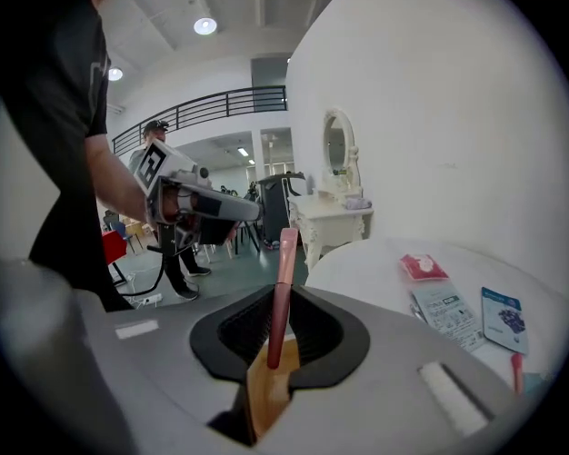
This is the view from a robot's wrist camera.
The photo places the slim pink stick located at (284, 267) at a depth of 0.4 feet.
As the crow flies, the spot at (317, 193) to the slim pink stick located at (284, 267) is 4.6 feet.
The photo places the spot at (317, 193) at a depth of 4.6 feet.
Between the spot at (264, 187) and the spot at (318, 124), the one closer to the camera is the spot at (318, 124).
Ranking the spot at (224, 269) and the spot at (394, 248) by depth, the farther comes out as the spot at (224, 269).
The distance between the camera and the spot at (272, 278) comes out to 4.7 feet.
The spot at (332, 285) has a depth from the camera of 0.9 feet.
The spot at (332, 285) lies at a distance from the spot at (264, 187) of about 5.7 feet.
